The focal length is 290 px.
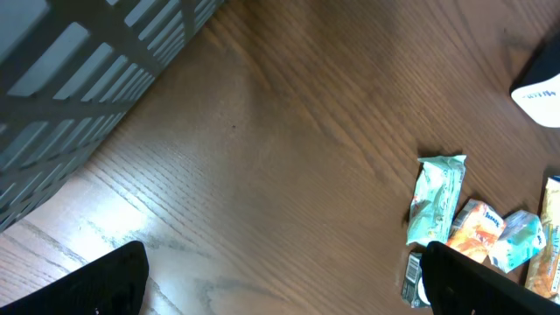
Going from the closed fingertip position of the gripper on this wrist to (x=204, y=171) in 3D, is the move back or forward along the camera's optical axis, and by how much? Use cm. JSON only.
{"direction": "forward", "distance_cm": 20.0}

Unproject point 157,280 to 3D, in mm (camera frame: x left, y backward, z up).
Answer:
(132, -298, -129)

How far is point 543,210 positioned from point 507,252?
9.6 centimetres

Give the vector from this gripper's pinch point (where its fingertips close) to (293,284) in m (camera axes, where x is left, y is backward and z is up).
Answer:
(-0.015, -0.240, -0.116)

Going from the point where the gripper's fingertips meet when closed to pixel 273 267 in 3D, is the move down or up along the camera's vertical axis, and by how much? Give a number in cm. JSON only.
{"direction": "down", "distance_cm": 9.2}

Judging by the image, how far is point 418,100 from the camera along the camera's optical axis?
0.34 meters

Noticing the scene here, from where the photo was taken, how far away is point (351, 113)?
1.068ft

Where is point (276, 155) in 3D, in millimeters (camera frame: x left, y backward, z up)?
(6, -311, 3)

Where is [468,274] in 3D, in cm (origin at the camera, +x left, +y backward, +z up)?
(-4.7, -7.1, -2.9)

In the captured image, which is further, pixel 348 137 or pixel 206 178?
pixel 348 137

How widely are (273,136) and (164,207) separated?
0.14m

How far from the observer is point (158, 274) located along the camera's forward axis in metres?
0.30

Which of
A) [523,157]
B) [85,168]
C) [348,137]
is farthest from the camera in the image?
[523,157]

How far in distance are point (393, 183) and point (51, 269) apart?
1.239 ft

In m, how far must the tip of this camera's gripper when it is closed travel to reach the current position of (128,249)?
0.05

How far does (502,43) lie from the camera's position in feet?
1.19

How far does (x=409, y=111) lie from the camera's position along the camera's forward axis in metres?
0.34

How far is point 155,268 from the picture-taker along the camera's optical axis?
0.971ft

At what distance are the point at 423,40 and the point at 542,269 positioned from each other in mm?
360

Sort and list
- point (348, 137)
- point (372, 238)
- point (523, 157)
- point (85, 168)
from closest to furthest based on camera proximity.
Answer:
1. point (85, 168)
2. point (348, 137)
3. point (372, 238)
4. point (523, 157)

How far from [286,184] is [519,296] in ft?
0.86

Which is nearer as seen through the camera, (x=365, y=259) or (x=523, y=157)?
(x=365, y=259)

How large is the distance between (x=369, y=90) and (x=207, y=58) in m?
0.18

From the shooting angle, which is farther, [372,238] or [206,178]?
[372,238]

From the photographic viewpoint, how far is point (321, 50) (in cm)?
30.9

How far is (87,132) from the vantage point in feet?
0.60

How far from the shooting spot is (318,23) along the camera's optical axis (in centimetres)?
30.5
